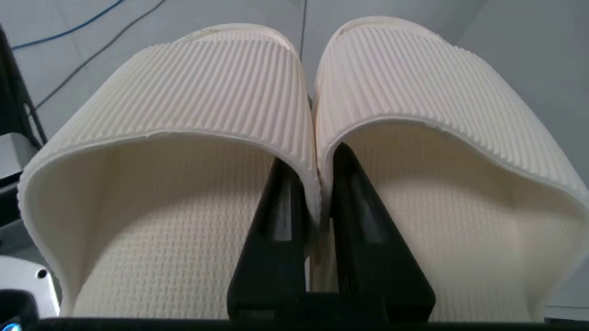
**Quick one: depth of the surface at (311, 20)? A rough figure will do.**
Somewhere near 20 inches.

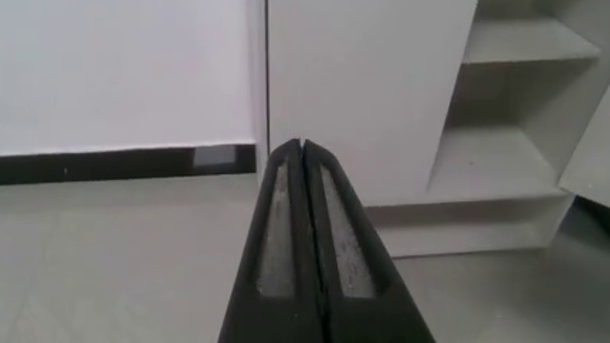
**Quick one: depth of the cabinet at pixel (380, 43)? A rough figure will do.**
Somewhere near 24 inches.

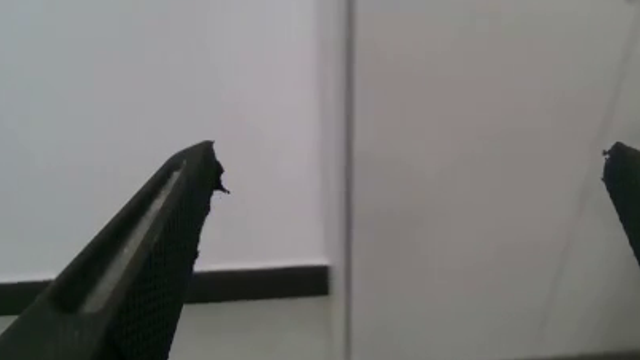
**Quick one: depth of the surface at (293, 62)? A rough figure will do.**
Somewhere near 30 inches.

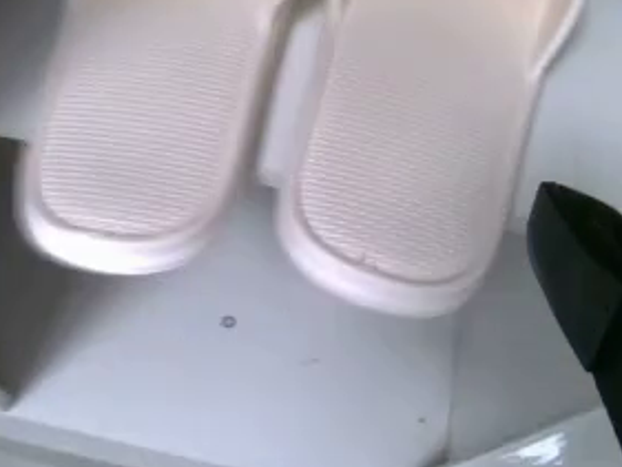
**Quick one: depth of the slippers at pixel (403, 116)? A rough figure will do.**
Somewhere near 9 inches.

